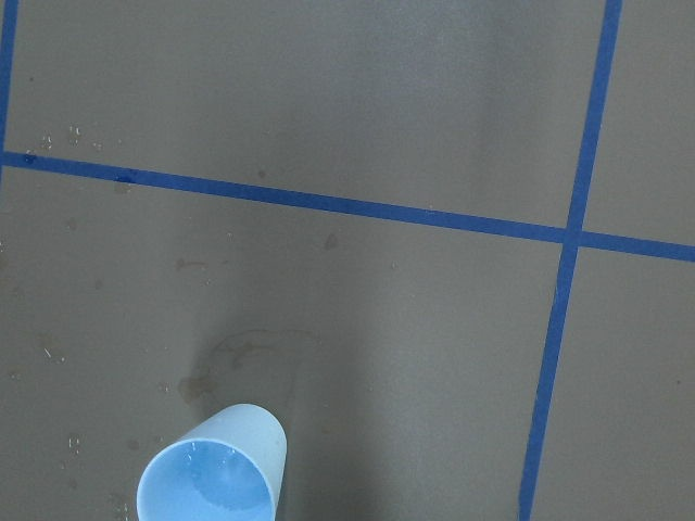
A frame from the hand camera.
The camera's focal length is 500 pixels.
dist point (x=513, y=505) to point (x=357, y=380) (mm): 136
the cup at (x=214, y=475) → point (x=400, y=361) length (mm): 146
depth at the cup at (x=214, y=475) (mm): 336
distance camera to point (x=177, y=250) (mm): 345
point-to-point distance point (x=177, y=250)–point (x=415, y=499) (mm): 238
